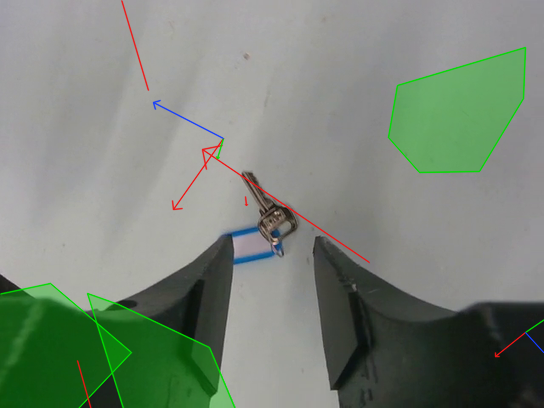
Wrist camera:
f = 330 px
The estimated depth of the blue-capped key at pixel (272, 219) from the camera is 217mm.
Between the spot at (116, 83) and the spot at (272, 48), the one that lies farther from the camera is the spot at (116, 83).
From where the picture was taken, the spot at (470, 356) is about 37mm away.
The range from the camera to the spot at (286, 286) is 217mm.
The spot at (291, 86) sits 218mm from the camera.
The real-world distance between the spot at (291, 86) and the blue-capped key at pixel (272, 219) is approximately 89mm.
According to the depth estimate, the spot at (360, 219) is 203mm from the camera.
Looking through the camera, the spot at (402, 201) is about 195mm away.
